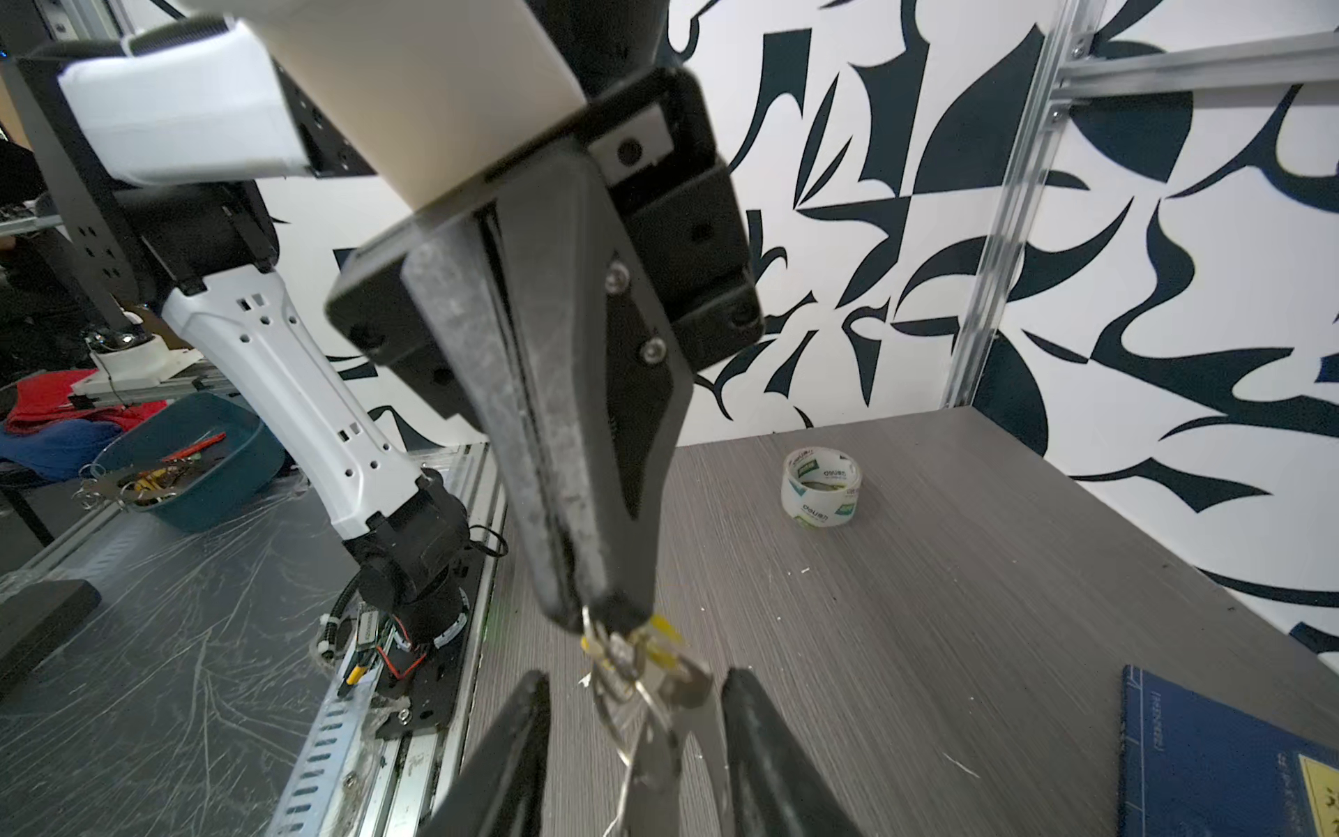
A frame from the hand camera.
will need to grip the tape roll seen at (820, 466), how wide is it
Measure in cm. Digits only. 8.3
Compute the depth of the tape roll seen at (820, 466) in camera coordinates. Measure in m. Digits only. 0.595
